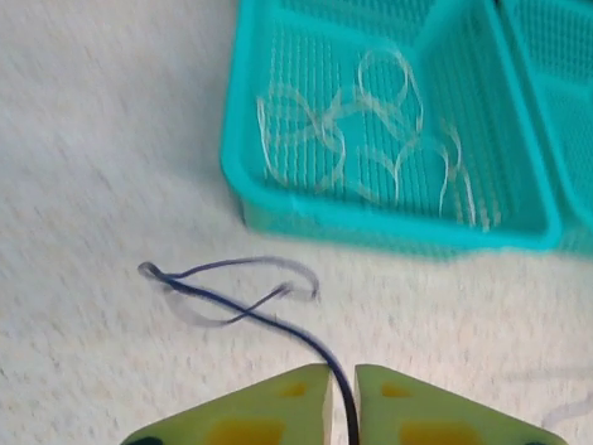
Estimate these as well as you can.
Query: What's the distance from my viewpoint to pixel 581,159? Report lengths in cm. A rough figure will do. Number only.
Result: 58
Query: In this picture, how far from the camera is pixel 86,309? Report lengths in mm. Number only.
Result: 342
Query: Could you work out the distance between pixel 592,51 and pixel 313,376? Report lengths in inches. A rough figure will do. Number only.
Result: 28
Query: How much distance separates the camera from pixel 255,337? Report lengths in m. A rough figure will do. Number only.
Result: 0.37
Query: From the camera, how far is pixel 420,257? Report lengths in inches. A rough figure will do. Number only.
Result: 17
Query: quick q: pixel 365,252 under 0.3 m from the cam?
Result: No.
